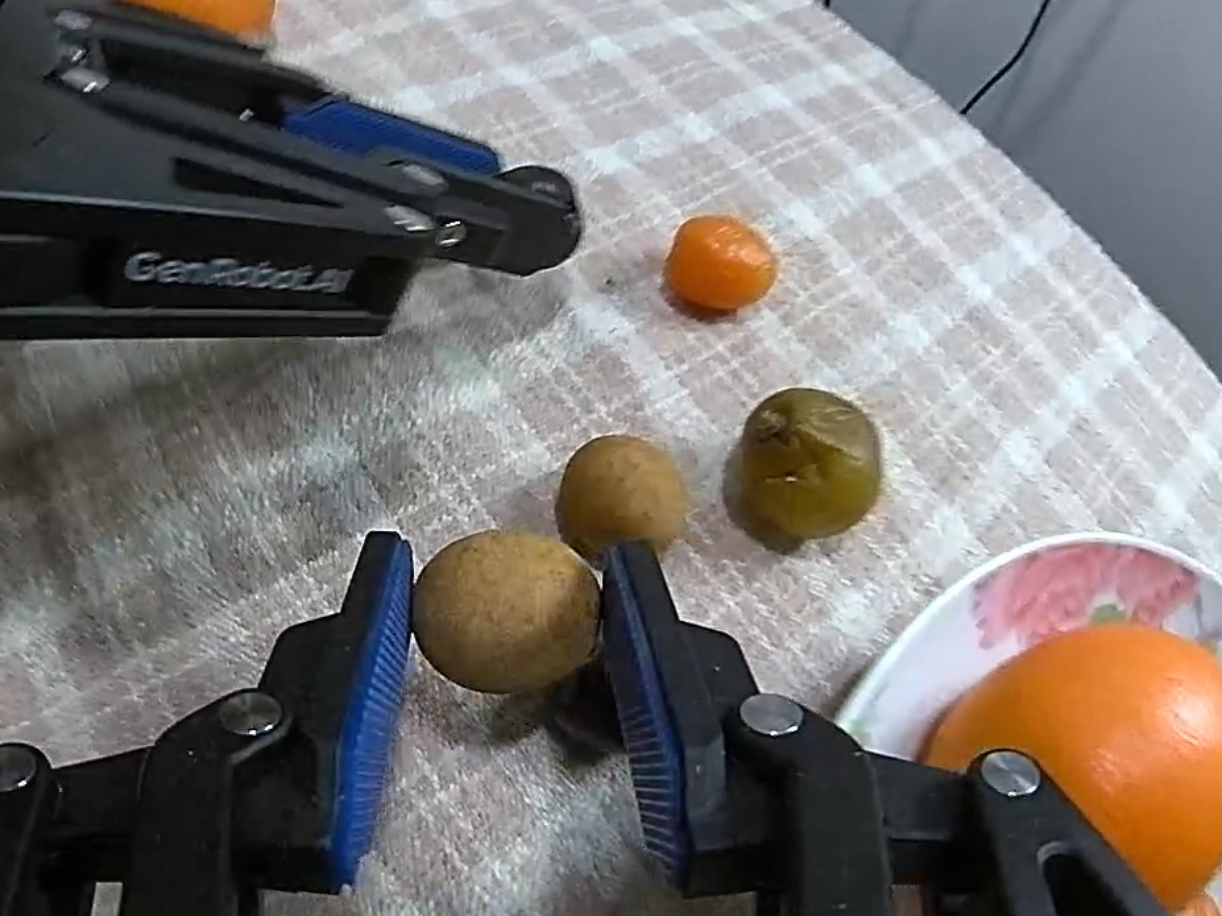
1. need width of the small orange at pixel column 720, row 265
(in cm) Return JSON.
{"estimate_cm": 3.1}
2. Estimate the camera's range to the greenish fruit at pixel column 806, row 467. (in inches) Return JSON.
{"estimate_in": 6.3}
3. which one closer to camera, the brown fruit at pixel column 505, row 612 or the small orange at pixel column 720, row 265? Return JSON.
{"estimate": "brown fruit"}
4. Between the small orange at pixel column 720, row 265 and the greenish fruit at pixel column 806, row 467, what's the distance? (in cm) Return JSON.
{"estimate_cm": 6.2}
